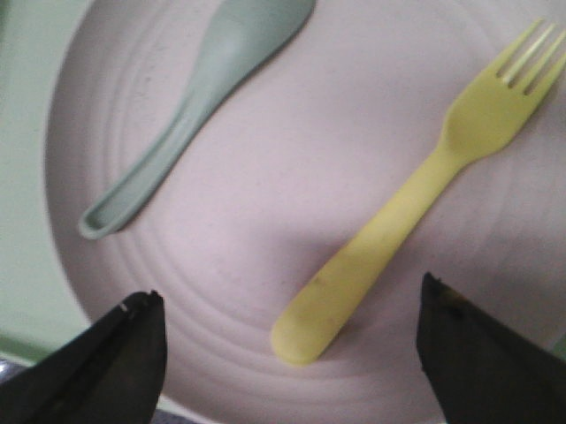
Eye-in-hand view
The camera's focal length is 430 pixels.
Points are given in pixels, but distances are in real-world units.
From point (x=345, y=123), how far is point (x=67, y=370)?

139mm

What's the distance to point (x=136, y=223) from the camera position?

202mm

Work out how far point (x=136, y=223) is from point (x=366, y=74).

122mm

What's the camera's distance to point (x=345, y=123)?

184mm

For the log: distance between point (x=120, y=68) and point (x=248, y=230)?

94mm

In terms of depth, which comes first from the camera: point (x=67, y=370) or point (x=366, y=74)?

Point (x=67, y=370)

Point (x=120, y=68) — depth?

200mm

